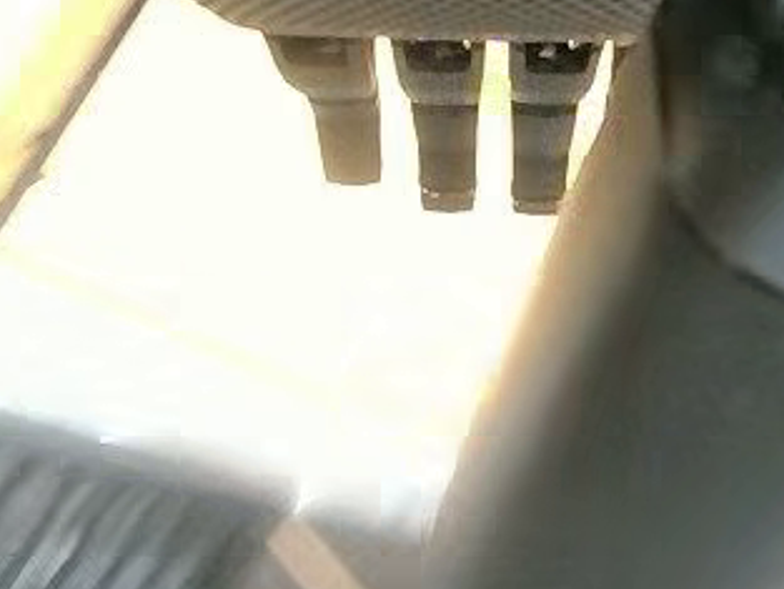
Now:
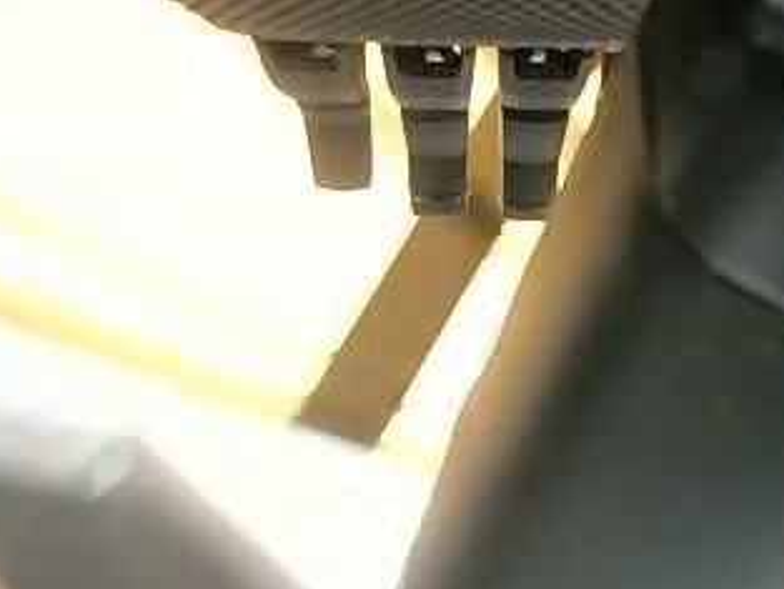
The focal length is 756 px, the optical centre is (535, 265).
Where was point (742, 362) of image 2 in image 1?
on the gripper
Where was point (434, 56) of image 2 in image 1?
on the gripper
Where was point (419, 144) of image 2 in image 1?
on the gripper
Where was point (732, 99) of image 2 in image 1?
on the gripper
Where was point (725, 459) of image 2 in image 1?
on the gripper
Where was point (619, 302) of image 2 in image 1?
on the gripper
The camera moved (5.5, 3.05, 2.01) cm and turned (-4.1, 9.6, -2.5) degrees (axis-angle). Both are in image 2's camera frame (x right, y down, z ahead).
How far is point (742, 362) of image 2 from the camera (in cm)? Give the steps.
Match in image 1: it moves with the camera, so can't triangulate
Depth by eye ≈ 6.1 cm
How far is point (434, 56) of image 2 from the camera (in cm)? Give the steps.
Match in image 1: it moves with the camera, so can't triangulate
Depth by eye ≈ 12.8 cm
